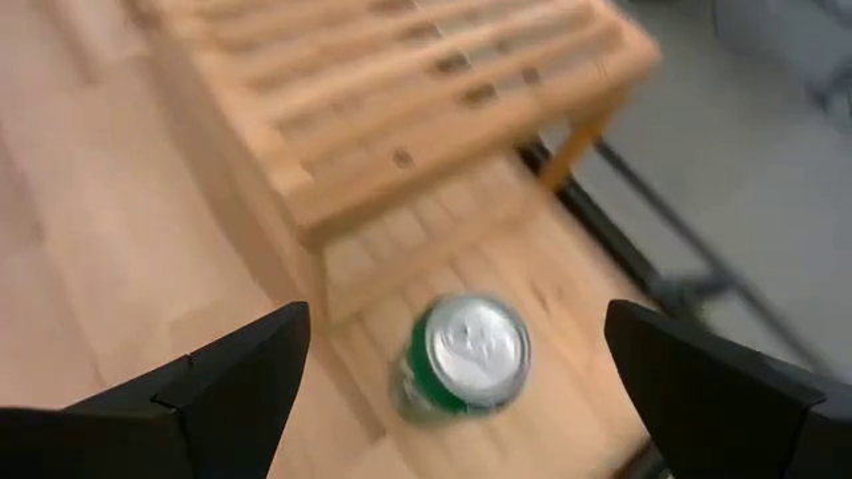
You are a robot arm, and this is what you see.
The gap between the jaw tips and the green aluminium soda can at [459, 371] is about 10.8 cm.
